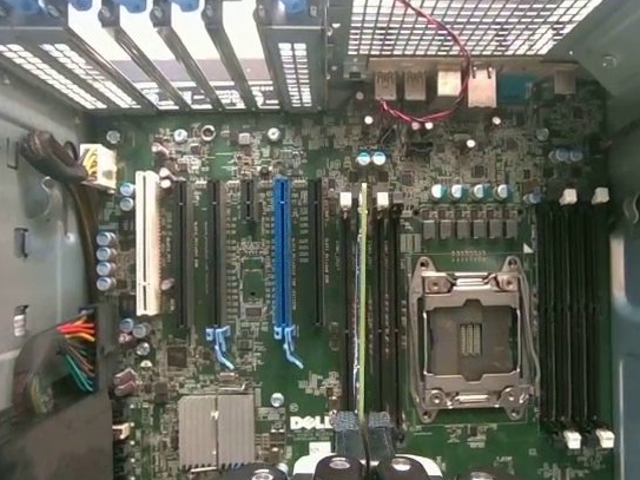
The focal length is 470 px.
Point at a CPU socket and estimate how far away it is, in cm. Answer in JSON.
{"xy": [473, 357], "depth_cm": 28.8}
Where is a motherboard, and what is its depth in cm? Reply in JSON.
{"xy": [310, 267], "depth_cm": 28.8}
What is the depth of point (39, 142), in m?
0.226
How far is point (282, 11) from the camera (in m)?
0.181
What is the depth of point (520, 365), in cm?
28.9
